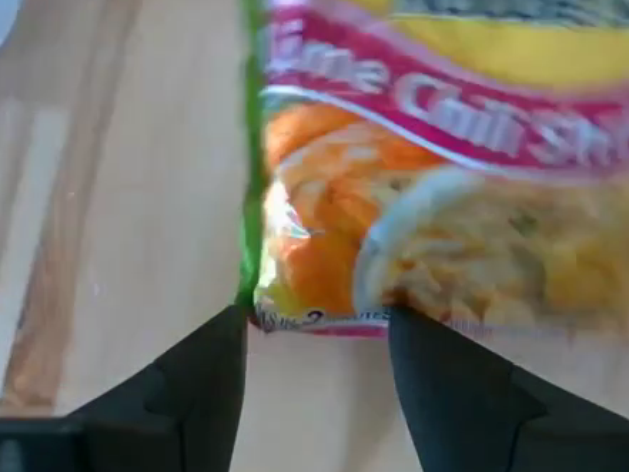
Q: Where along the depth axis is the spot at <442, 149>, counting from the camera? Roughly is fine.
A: Maybe 11 centimetres.
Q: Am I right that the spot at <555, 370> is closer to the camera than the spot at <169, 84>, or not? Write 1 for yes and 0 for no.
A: 0
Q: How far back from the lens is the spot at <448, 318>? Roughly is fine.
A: The camera is 11 centimetres from the spot at <448, 318>.
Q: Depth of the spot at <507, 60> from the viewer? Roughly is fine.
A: The spot at <507, 60> sits about 11 centimetres away.
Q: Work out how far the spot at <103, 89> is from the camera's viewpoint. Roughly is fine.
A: It's roughly 13 centimetres from the lens.
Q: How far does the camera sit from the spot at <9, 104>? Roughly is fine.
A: It's 12 centimetres away.
